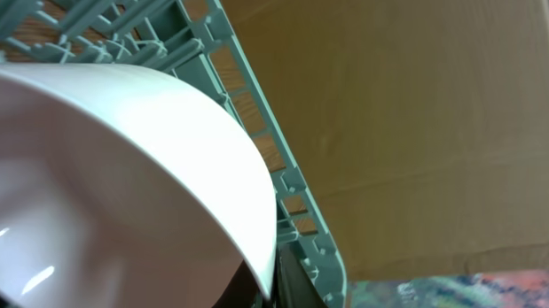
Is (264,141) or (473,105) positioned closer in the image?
(264,141)

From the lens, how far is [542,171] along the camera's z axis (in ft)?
1.405

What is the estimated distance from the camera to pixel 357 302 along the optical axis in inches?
24.68

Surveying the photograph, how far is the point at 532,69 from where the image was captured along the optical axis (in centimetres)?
39.4

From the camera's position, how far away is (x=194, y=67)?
30.8 cm

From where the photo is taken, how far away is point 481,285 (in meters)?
0.517

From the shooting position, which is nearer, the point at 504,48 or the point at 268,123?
the point at 268,123

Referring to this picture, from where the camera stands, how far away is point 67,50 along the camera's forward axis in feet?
0.683

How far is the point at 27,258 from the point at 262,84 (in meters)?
0.465

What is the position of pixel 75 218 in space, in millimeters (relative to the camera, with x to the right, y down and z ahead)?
(-90, 29, 128)

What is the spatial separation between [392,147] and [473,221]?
0.602 feet

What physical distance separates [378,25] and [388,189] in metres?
0.276

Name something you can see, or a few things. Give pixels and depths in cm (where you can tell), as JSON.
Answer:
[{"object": "rack wall", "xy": [254, 111], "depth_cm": 32.7}, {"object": "bowl", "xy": [121, 173]}]

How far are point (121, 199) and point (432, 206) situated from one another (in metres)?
0.509

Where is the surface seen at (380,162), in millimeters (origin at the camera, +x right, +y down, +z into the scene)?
(186, 15, 506)

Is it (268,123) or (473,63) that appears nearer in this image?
(268,123)

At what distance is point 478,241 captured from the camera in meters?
0.493

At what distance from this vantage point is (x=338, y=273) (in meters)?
0.354
